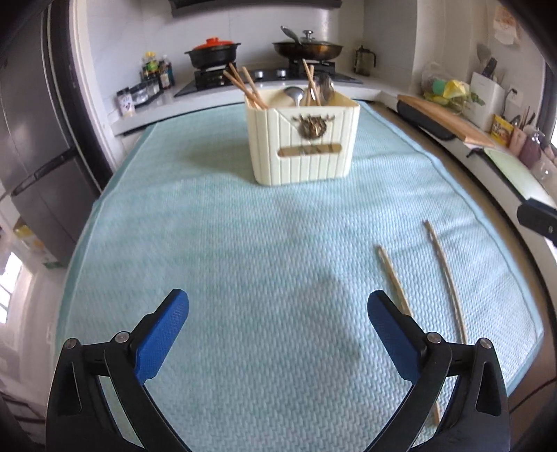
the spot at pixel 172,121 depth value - 58cm
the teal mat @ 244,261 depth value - 24cm
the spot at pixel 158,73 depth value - 76cm
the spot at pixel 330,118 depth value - 25cm
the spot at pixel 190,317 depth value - 20cm
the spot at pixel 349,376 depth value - 15cm
